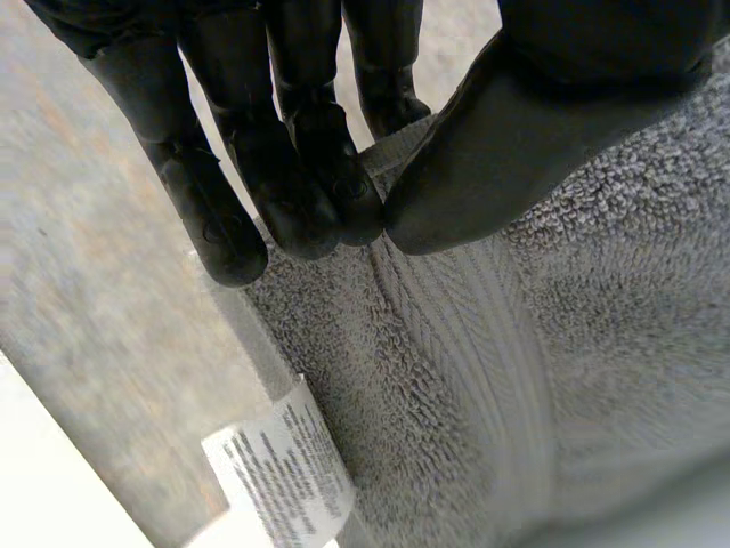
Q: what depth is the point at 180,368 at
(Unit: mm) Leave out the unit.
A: 635
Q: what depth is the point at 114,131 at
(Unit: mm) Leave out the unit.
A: 616
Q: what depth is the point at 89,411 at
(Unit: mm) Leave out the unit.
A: 610
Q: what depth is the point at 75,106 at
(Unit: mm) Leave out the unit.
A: 605
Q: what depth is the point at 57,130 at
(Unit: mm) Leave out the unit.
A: 601
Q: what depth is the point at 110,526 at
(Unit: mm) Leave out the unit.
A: 606
